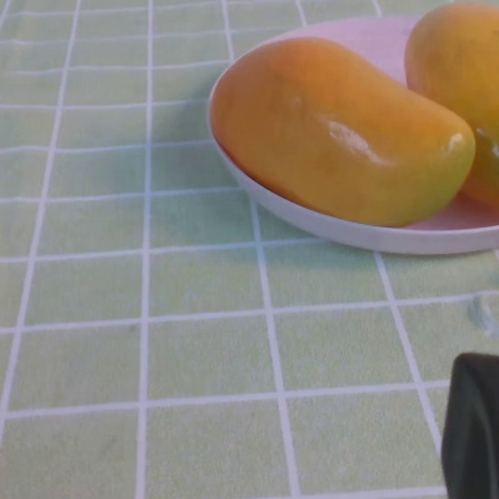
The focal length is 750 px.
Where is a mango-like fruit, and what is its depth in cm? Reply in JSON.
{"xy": [323, 128], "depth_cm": 29.1}
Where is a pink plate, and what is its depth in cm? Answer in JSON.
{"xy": [465, 226], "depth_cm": 31.5}
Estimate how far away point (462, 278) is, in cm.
30.0
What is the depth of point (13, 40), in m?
0.48
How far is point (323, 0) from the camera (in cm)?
49.9
